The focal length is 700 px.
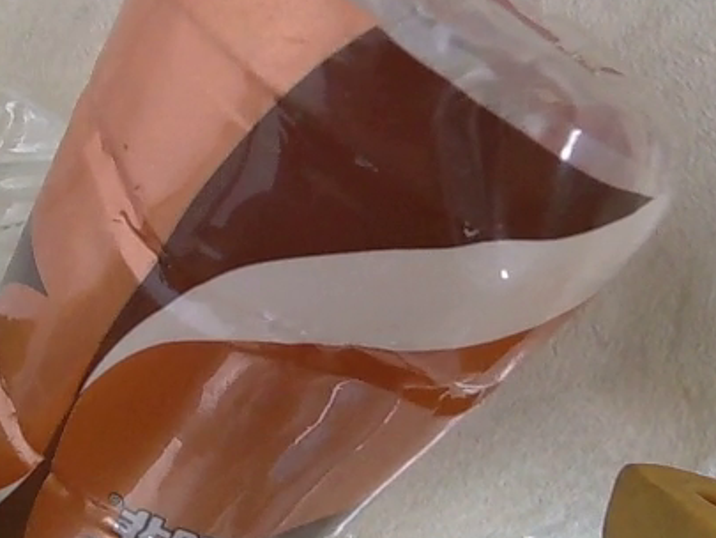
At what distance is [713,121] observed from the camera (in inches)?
4.01

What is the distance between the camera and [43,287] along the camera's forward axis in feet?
0.22

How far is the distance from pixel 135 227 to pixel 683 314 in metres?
0.08

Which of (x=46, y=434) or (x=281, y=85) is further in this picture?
(x=46, y=434)

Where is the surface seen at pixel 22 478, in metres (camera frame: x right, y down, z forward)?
(-0.038, 0.024, 0.077)

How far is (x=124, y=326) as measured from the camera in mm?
62

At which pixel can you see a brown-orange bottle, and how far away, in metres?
[289, 285], 0.056 metres

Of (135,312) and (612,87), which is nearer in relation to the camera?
(135,312)

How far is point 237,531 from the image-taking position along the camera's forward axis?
0.242 ft

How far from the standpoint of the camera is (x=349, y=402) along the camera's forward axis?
0.06m

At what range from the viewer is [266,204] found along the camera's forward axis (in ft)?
0.17

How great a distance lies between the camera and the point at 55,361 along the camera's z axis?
0.07m

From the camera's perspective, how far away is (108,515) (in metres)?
0.07

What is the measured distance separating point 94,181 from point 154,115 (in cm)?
1.0

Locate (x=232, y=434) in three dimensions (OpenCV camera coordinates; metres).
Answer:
(-0.012, 0.015, 0.065)

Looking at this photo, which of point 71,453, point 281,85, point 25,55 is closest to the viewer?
point 281,85

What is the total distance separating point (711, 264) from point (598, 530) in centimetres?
4.6
